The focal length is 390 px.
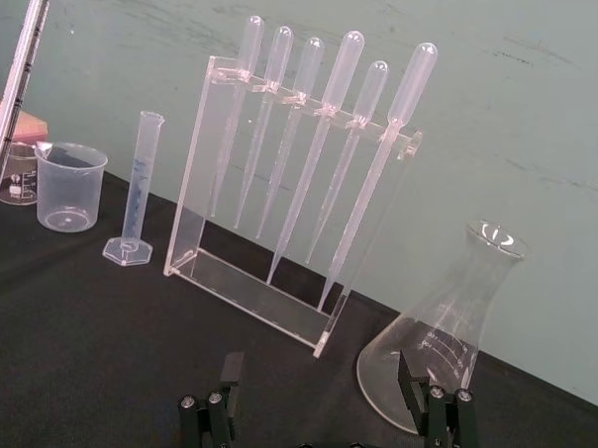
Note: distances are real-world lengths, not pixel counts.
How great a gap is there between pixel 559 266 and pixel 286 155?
493 millimetres

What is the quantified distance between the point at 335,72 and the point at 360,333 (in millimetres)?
230

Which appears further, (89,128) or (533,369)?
(89,128)

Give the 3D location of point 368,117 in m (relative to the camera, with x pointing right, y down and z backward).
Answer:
(0.047, -0.073, -0.265)

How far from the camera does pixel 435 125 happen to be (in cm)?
57.0

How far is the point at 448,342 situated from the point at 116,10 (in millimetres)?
774

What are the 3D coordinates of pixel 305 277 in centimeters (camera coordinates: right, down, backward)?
(0.7, 5.6, -41.1)

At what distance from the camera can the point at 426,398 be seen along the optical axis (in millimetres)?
146

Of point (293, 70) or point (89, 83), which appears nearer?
point (293, 70)

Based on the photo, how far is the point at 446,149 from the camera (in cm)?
57.5

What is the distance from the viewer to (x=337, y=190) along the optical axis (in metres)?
0.290

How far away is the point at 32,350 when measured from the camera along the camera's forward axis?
0.804 feet

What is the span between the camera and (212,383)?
0.266 m

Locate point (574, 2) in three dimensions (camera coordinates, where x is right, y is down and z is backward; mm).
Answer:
(336, -270, -473)

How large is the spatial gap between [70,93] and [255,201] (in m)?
0.475

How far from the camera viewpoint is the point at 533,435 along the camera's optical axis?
315 millimetres

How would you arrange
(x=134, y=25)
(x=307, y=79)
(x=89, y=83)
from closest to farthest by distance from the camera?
1. (x=307, y=79)
2. (x=134, y=25)
3. (x=89, y=83)

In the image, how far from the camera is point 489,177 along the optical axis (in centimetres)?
56.5

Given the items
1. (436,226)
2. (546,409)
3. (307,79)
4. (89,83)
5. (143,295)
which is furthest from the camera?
(89,83)

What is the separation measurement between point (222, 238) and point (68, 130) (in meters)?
0.626

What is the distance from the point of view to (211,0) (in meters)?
0.638

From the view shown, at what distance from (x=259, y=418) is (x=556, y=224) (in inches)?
20.18

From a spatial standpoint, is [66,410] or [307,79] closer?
[66,410]
